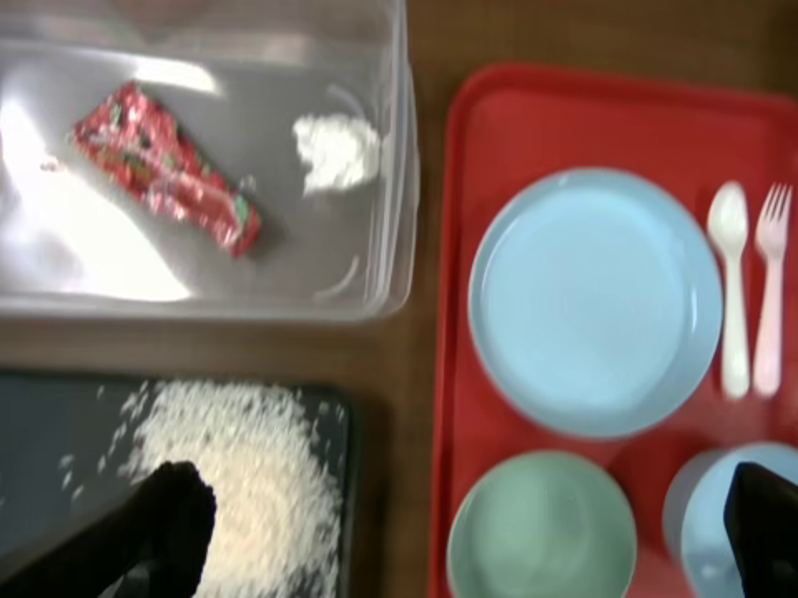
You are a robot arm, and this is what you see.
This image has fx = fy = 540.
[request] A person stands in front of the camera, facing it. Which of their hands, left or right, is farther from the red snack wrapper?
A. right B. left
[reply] B. left
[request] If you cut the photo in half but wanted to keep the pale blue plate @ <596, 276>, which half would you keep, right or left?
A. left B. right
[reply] B. right
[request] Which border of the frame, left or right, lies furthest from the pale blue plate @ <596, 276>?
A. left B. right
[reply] A. left
